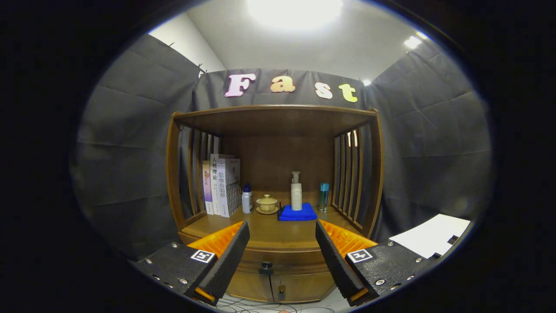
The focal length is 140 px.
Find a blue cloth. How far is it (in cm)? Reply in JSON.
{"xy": [306, 214], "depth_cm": 47.2}
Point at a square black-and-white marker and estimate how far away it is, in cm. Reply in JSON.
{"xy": [201, 255], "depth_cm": 6.0}
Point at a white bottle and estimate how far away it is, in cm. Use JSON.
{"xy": [296, 185], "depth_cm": 54.3}
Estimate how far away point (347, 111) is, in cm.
28.1
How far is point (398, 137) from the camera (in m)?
0.81
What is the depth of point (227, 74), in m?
1.06
